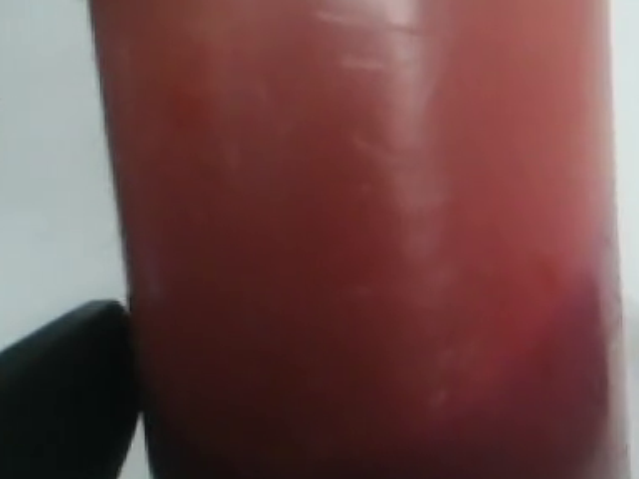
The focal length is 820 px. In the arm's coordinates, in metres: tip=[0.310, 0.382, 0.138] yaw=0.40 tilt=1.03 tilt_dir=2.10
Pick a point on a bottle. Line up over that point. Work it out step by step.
Bottle: pixel (365, 220)
Where the gripper would land: (439, 401)
Gap right in the picture ~ 0.001 m
Gap up in the picture ~ 0.002 m
Picture right, in the arm's axes = (cos(yaw), sin(yaw)) = (cos(0.40), sin(0.40)) = (0.921, 0.389)
Picture up, in the arm's axes = (-sin(yaw), cos(yaw)) = (-0.389, 0.921)
Move = gap right * picture right + gap up * picture up = 0.001 * (0.921, 0.389) + 0.002 * (-0.389, 0.921) = (0.000, 0.002) m
New position = tip + move = (0.310, 0.382) + (0.000, 0.002) = (0.310, 0.384) m
Length of the move = sqrt(0.000**2 + 0.002**2) = 0.002 m
Lined up already (within 0.02 m)? 0.002 < 0.02, so yes
